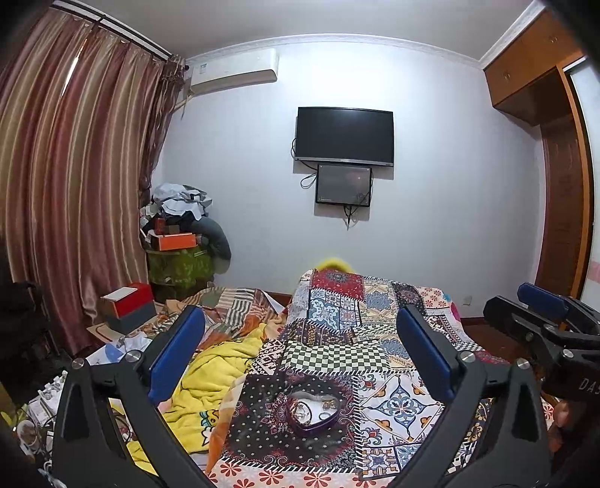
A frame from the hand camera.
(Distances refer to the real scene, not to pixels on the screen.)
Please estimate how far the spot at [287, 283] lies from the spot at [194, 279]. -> 74.3 centimeters or so.
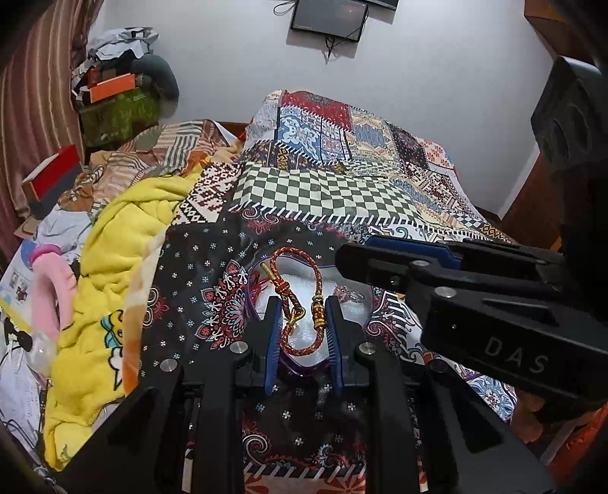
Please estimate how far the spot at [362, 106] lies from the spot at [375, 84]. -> 18.3 centimeters or so.
